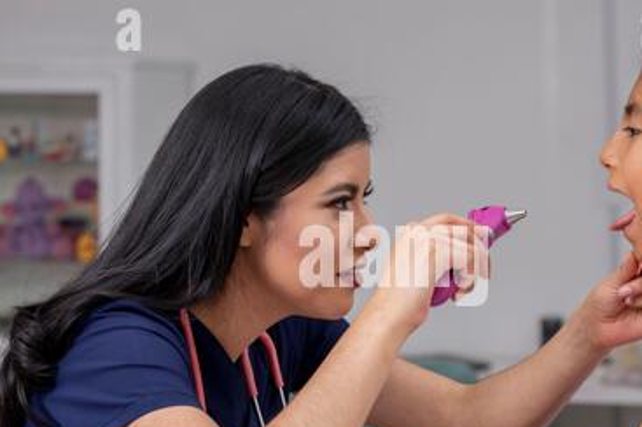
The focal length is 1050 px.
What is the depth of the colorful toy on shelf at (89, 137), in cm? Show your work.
Edges: (90, 118), (89, 162)
Actual size ≈ 14.7 cm
Size in pixels = √((90 − 89)² + (162 − 118)²) = 44 px
Depth = focal length × actual size / size in pixels = 1050 × 14.7 / 44 = 350.8 cm
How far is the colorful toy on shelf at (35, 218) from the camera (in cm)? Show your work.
Edges: (32, 176), (31, 258)
Actual size ≈ 27.8 cm
Size in pixels = √((32 − 31)² + (258 − 176)²) = 82 px
Depth = focal length × actual size / size in pixels = 1050 × 27.8 / 82 = 356.0 cm
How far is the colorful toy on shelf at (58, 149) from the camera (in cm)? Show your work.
Edges: (43, 147), (80, 147)
Actual size ≈ 12.6 cm
Size in pixels = 80 − 43 = 37 px
Depth = focal length × actual size / size in pixels = 1050 × 12.6 / 37 = 357.6 cm
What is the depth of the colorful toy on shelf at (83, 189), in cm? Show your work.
Edges: (71, 189), (97, 189)
Actual size ≈ 8.8 cm
Size in pixels = 97 − 71 = 26 px
Depth = focal length × actual size / size in pixels = 1050 × 8.8 / 26 = 355.4 cm
